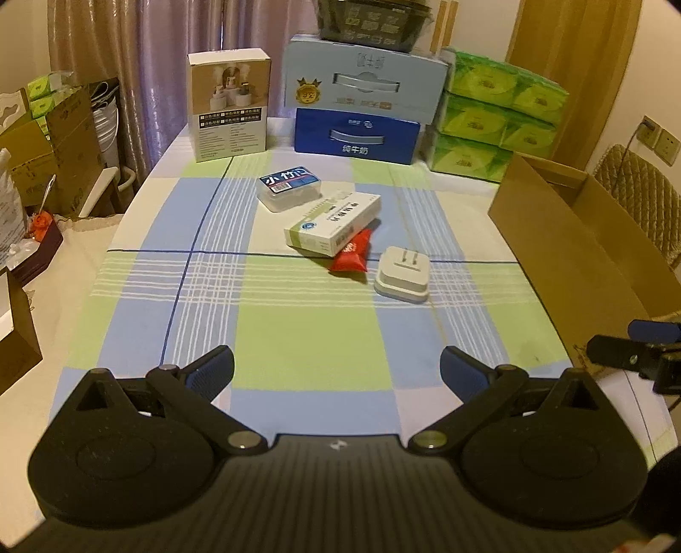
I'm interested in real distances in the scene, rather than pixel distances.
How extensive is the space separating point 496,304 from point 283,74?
1.580 feet

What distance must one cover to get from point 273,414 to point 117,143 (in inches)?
63.49

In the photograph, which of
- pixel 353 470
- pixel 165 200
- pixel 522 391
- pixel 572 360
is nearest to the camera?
pixel 353 470

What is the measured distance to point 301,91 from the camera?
47.0 centimetres

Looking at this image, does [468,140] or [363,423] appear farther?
[468,140]

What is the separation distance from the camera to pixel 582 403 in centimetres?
6.8

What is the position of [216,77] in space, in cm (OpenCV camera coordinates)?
(-18.9, -30.2, 40.0)

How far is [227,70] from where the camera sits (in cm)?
39.9

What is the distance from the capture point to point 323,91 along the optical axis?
1.550ft

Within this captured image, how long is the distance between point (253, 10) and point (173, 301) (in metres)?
1.350

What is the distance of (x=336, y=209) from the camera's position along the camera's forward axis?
0.392 m

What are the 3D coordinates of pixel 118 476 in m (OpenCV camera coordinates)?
(-0.042, 0.039, 0.040)

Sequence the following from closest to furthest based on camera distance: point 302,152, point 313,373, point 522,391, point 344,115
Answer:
point 522,391
point 313,373
point 344,115
point 302,152

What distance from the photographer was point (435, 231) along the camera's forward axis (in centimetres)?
45.0

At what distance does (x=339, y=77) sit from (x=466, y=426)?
1.736ft

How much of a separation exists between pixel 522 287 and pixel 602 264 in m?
0.139

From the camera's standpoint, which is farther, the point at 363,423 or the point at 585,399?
the point at 363,423

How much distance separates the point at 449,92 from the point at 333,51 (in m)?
0.210

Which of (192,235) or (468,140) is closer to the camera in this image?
(192,235)

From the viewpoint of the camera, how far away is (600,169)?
71.4cm

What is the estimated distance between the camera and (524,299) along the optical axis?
0.381m

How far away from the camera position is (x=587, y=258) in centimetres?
29.0

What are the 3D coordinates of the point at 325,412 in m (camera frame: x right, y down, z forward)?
(-0.011, 0.120, 0.253)
